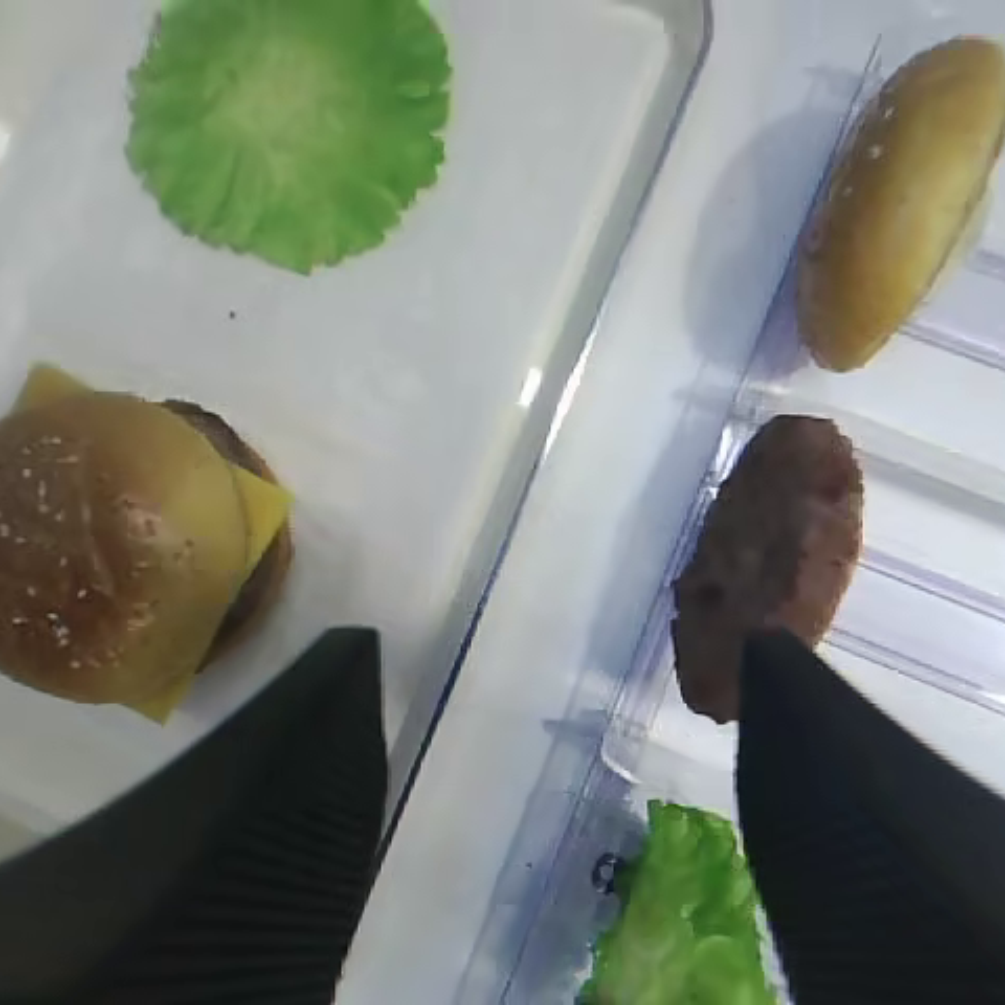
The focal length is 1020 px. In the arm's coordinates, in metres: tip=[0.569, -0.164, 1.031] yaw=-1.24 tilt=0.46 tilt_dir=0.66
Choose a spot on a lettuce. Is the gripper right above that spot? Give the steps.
Lettuce: at (285, 116)
Spot straight below the gripper: (666, 580)
Error right in the picture: about -0.135 m
Error up in the picture: about 0.163 m
Picture right, in the arm's axes = (cos(yaw), sin(yaw)) = (cos(-1.24), sin(-1.24)) = (0.325, -0.946)
Picture up, in the arm's axes = (-sin(yaw), cos(yaw)) = (0.946, 0.325)
Move = error right * picture right + error up * picture up = -0.135 * (0.325, -0.946) + 0.163 * (0.946, 0.325) = (0.110, 0.181) m
New position = tip + move = (0.569, -0.164) + (0.110, 0.181) = (0.679, 0.017) m
Distance to move = sqrt(0.110^2 + 0.181^2) = 0.212 m
Lined up (within 0.02 m)? 0.212 >= 0.02, so no
